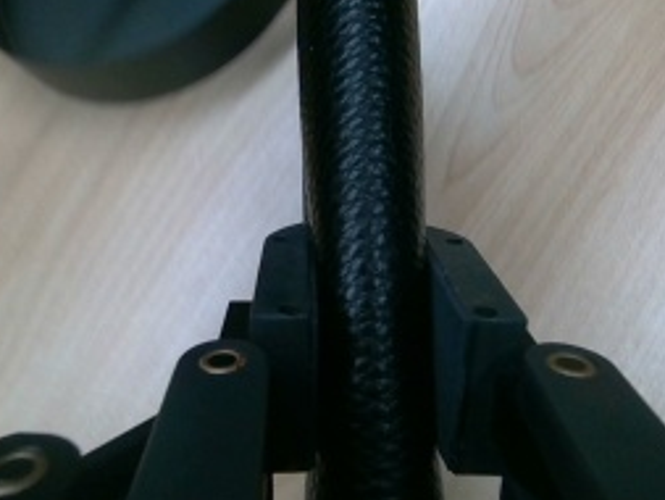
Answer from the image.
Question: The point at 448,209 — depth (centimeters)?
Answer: 19.9 cm.

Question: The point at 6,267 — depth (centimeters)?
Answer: 22.6 cm.

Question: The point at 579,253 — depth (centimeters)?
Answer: 18.9 cm.

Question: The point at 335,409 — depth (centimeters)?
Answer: 8.9 cm.

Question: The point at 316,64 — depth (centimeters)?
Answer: 10.1 cm.

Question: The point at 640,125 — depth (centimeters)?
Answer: 19.4 cm.

